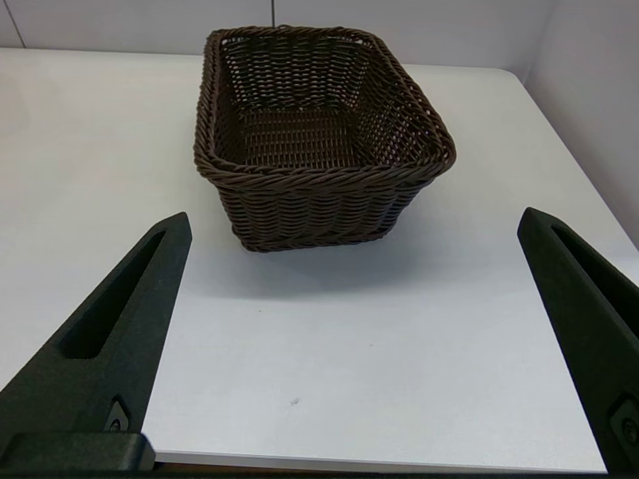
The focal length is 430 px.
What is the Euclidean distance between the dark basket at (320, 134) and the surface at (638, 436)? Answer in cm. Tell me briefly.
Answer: Just about 47.1 centimetres.
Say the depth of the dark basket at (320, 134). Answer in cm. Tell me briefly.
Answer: Around 51.6 centimetres.
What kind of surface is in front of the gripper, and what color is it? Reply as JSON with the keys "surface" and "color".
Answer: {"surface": "tabletop", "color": "white"}
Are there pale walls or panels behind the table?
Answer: Yes, there are.
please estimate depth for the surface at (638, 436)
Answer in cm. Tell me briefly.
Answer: It's roughly 7.6 centimetres from the lens.
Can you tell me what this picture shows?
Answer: An empty dark brown woven basket sits on a white tabletop, with the two dark fingers of a gripper reaching in from either side.
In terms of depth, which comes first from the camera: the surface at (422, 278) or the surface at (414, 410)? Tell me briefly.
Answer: That's the surface at (414, 410).
